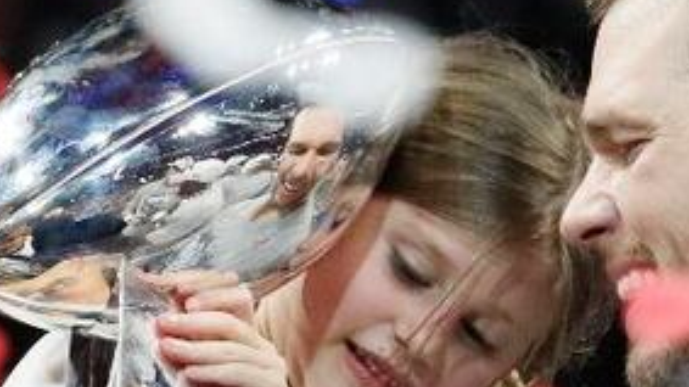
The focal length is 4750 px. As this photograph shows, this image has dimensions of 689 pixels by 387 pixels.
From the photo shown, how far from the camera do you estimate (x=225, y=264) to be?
333cm

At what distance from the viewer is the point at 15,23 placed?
6972mm

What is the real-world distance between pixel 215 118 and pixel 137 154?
0.10 meters

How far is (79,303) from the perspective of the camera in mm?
3278

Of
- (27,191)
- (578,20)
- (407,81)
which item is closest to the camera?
(27,191)

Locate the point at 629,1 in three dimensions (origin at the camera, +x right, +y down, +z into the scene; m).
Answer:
(0.23, -0.15, 3.81)

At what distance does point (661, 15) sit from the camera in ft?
12.2

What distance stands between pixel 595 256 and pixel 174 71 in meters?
0.75

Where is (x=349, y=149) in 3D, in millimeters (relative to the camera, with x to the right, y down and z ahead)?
(4, -33, 3537)

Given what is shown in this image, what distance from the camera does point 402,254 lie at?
13.0ft

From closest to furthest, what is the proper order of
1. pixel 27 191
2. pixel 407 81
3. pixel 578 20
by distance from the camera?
pixel 27 191
pixel 407 81
pixel 578 20

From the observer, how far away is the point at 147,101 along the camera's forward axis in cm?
329

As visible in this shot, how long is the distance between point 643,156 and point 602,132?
72 mm

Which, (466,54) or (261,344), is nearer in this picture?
(261,344)

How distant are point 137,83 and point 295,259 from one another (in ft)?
0.75

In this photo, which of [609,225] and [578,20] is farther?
[578,20]

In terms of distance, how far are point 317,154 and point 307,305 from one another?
571mm

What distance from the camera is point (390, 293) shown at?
396 cm

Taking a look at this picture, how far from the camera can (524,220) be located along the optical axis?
13.2ft

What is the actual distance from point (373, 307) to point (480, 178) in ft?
0.49

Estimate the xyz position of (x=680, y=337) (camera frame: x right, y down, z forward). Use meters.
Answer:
(0.25, 0.10, 3.46)

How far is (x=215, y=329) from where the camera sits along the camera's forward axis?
3237 mm

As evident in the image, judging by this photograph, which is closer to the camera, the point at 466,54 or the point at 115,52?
the point at 115,52
